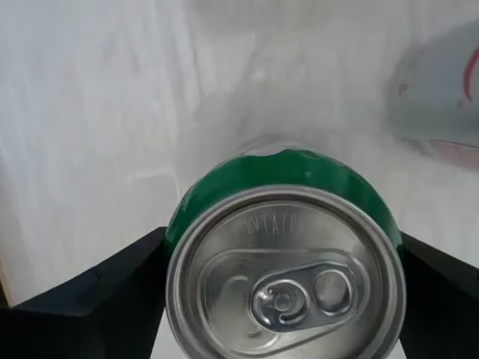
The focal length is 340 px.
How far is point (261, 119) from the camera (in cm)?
18.1
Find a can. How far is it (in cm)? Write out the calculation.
Position in the image: (285, 280)
Opposite edges: (171, 260), (399, 260)
Span in the image = 399 - 171 = 228 px
Real span ~ 5.1 cm
Depth = focal length * real span / span in the image = 340 * 5.1 / 228 = 7.6 cm
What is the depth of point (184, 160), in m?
0.191
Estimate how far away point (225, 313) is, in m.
0.079
